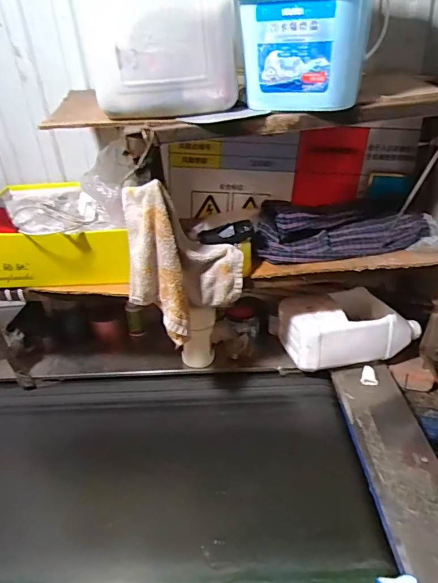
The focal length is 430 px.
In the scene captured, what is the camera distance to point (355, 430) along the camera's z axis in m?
0.834

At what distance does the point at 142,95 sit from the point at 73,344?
0.644 metres

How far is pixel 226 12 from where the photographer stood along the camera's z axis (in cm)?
65.4

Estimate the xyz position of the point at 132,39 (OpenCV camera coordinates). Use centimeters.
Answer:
(-12.6, -36.9, 63.7)

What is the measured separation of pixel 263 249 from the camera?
878 millimetres

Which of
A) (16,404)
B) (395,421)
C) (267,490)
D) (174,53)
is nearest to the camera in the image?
(174,53)

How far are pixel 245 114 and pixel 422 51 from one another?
444mm

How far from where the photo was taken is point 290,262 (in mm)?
854

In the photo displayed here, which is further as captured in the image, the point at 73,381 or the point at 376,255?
the point at 73,381

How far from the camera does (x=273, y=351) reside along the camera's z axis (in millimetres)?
1044

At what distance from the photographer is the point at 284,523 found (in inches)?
26.82

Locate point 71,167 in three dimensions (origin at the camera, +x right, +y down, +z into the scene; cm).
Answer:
(-34.5, -29.0, 101.4)

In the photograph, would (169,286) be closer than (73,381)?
Yes

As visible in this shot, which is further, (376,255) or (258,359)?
(258,359)

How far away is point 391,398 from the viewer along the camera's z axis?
36.39 inches

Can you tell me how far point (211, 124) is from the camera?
708mm

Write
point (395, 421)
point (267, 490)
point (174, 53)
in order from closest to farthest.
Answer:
point (174, 53)
point (267, 490)
point (395, 421)

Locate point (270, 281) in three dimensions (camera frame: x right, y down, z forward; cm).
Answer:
(10.0, -1.9, 84.5)

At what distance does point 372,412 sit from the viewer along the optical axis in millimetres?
861

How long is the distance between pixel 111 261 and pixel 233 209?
0.340 m

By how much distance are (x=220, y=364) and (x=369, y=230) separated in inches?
17.72

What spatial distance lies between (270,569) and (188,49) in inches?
30.40

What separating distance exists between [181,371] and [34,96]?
2.287 ft
